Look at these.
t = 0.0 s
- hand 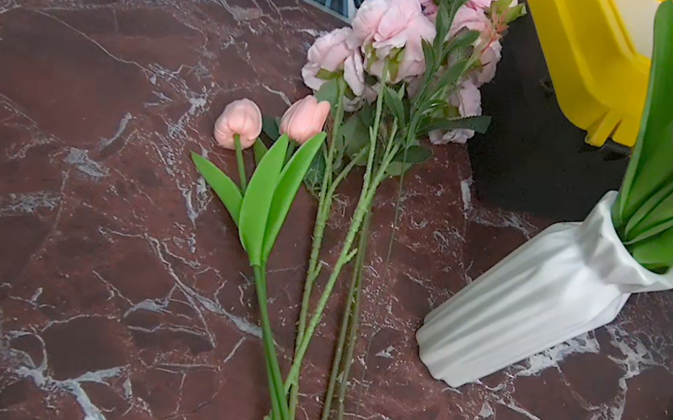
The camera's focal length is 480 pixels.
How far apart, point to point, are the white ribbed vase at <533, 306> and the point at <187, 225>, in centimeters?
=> 24.6
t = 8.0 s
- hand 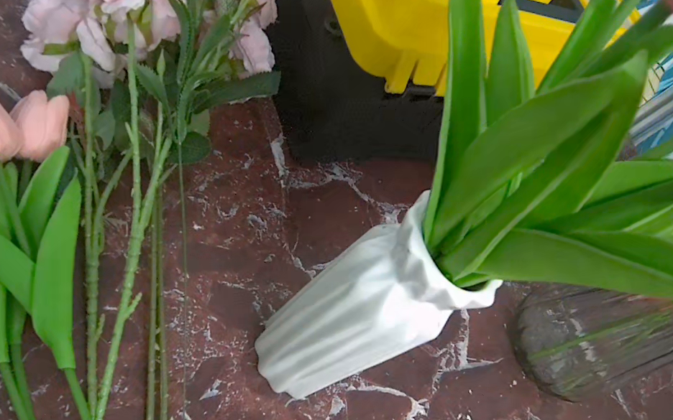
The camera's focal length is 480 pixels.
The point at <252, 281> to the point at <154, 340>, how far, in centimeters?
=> 8.6
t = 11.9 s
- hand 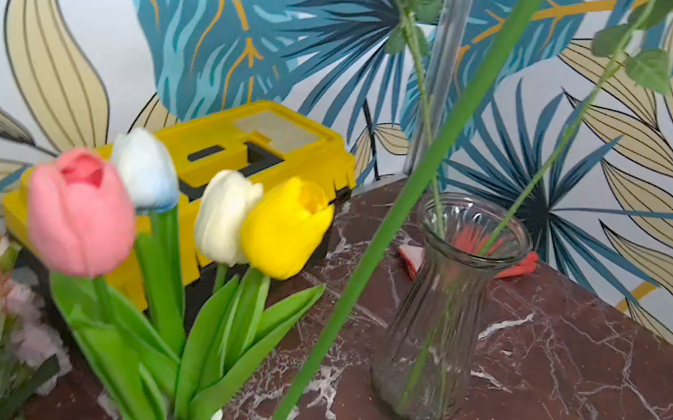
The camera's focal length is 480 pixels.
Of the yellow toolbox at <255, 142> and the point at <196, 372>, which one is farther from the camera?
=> yellow toolbox at <255, 142>
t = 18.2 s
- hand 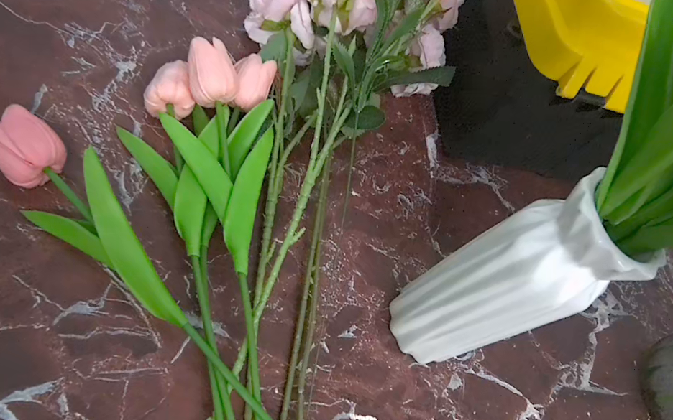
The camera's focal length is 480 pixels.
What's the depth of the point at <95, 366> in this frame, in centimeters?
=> 28.0
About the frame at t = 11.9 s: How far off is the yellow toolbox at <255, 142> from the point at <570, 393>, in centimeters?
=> 46.8
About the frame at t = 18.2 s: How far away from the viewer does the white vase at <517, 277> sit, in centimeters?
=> 25.4
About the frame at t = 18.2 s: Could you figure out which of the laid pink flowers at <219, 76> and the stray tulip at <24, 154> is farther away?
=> laid pink flowers
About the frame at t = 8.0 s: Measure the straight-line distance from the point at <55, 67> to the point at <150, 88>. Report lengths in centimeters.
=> 8.9
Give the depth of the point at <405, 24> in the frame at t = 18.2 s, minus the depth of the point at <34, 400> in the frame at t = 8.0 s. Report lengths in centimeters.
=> 10.7
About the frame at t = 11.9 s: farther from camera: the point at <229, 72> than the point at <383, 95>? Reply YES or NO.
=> NO
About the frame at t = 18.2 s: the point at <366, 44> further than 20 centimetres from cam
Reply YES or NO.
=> YES
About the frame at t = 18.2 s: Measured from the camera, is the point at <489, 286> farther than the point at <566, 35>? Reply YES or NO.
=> NO
